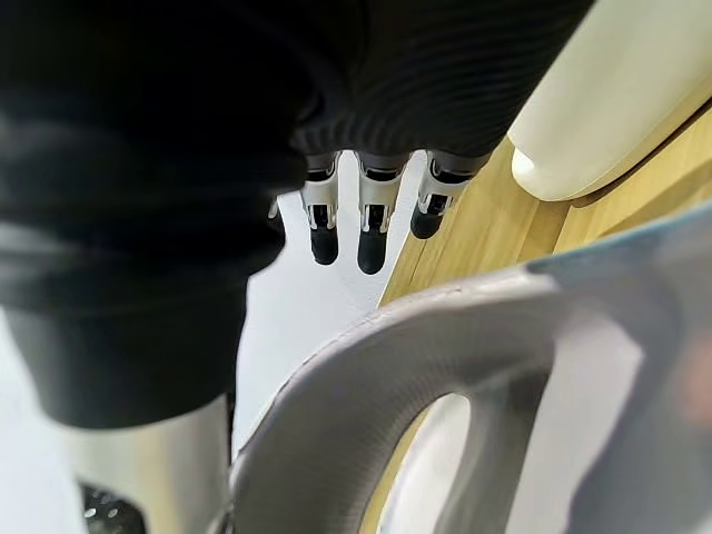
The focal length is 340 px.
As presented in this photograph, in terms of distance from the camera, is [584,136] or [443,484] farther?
[584,136]

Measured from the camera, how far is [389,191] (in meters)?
0.115

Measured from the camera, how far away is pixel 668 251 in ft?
0.255

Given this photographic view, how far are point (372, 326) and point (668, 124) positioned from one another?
149mm

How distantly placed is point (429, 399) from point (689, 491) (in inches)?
2.45

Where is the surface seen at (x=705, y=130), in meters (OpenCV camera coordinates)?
(0.136, -0.056, 0.124)

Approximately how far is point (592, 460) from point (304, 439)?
0.075 m

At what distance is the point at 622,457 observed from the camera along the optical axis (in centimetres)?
8.4

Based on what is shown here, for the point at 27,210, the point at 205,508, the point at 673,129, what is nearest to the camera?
the point at 27,210

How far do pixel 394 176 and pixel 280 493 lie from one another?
0.308ft

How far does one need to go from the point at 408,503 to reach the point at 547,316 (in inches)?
3.87

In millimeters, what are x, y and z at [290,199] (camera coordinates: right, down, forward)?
(-45, -64, 275)

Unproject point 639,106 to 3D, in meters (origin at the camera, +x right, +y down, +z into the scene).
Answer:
(0.112, -0.066, 0.128)

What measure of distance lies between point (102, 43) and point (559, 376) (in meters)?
0.113

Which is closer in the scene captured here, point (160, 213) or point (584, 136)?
point (160, 213)

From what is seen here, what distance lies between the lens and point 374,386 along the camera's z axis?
3.52 inches

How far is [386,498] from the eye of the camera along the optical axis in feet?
0.494

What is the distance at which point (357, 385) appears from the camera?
3.45 inches

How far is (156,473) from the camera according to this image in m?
0.052

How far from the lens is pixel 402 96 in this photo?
58mm

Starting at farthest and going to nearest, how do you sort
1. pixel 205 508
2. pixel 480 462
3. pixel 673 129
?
1. pixel 673 129
2. pixel 480 462
3. pixel 205 508

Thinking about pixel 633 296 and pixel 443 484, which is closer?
pixel 633 296

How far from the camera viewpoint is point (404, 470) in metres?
0.142
